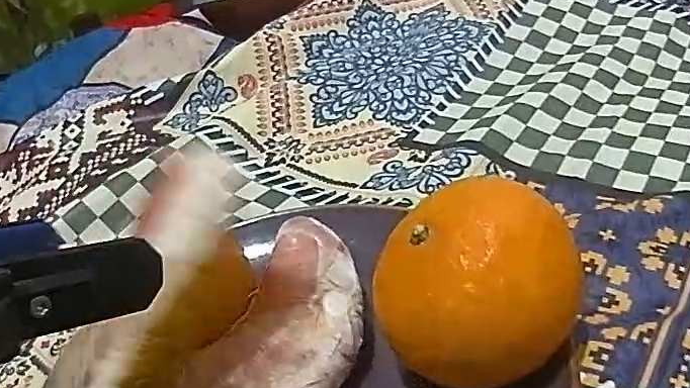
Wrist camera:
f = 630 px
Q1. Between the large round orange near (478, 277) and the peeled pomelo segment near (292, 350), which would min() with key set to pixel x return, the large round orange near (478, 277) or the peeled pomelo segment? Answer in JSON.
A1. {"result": "the peeled pomelo segment"}

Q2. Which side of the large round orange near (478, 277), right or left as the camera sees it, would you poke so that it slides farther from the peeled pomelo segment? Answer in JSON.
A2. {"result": "left"}

